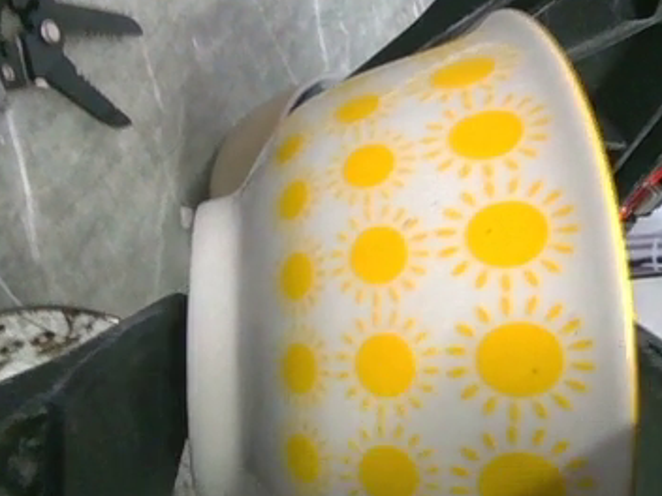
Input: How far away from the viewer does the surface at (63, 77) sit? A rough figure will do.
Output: 33 cm.
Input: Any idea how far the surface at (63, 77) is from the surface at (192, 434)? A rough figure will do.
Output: 24 cm.
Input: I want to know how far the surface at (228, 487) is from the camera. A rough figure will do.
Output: 13 cm.
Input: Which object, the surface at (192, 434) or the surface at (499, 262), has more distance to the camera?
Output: The surface at (192, 434).
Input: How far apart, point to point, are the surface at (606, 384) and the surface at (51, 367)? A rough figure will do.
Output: 7 cm.
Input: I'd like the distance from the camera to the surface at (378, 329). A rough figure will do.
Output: 11 cm.
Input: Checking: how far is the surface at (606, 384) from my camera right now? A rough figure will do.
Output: 10 cm.
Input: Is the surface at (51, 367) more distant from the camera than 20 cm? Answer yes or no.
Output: No.
